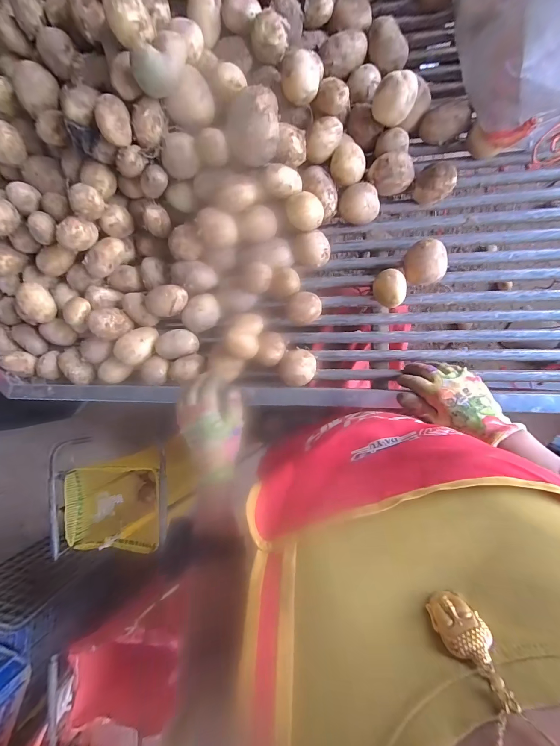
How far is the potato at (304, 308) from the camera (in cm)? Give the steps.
Opposite edges: (285, 308), (322, 308)
Physical size ~ 6.0 cm
Apparent size = 322 - 285 = 37 px
Focal length ~ 320 px
Distance from the camera = focal length * physical size / apparent size = 320 * 6.0 / 37 = 51.9 cm
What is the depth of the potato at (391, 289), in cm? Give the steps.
Opposite edges: (390, 268), (390, 309)
Physical size ~ 6.5 cm
Apparent size = 309 - 268 = 41 px
Distance from the camera = focal length * physical size / apparent size = 320 * 6.5 / 41 = 50.7 cm
